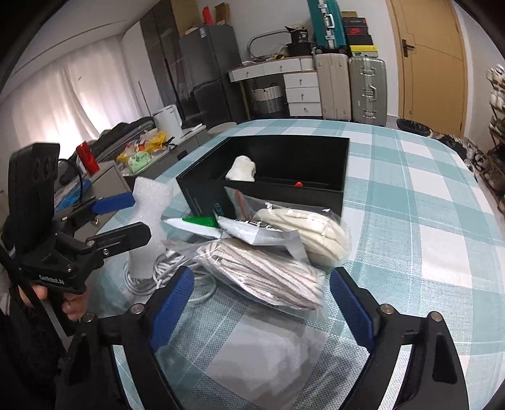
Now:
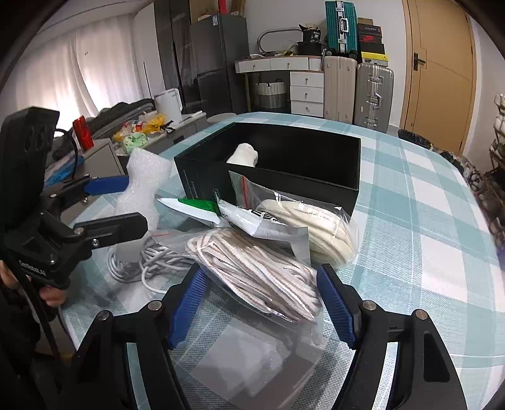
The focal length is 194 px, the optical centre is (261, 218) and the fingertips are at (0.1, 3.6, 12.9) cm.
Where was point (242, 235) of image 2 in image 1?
[243, 243]
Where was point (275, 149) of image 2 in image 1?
[272, 158]
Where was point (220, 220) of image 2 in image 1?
[221, 234]
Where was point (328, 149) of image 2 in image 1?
[320, 154]
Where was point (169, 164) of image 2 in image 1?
[170, 189]
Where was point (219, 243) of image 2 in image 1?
[225, 246]
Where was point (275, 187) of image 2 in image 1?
[267, 197]
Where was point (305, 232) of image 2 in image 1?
[296, 235]
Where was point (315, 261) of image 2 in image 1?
[313, 261]
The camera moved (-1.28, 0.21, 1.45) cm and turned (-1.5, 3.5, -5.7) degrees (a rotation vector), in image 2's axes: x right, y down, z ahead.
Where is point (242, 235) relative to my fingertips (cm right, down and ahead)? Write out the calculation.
Same point in image 1: (243, 243)
Lens distortion: too large to triangulate
Depth by eye: about 13.1 cm
Right of the camera = (x - centre x) * depth / focal length = (242 - 261) * 13.1 / 194 = -1.3 cm
Down from the camera = (y - centre y) * depth / focal length = (235 - 218) * 13.1 / 194 = 1.1 cm
From the fingertips = (right, down, depth) - fingertips = (-1.3, 1.1, 13.1) - (0.1, 3.6, 12.9) = (-1.4, -2.5, 0.2) cm
Between the fingers? no
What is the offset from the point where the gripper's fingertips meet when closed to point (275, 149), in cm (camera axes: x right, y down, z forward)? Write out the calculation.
Same point in image 1: (272, 158)
Lens distortion: small
With the camera's turn undone = (272, 158) rotated by (1.5, -3.5, 5.7) degrees = (266, 153)
Parallax in x = 266 - 275 = -9 px, too small to triangulate
Depth by eye: about 24.9 cm
Right of the camera: about 1.8 cm
Down from the camera: about -9.3 cm
From the fingertips = (right, down, depth) - fingertips = (1.8, -9.3, 24.9) - (0.1, 3.6, 12.9) = (1.7, -12.9, 12.0) cm
Between the fingers? no
